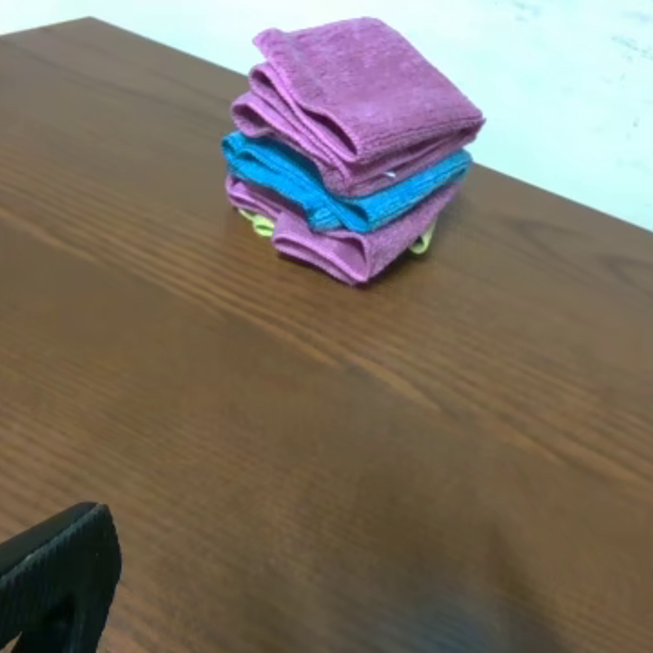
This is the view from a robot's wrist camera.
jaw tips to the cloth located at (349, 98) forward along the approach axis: 31 centimeters
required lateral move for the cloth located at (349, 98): Left
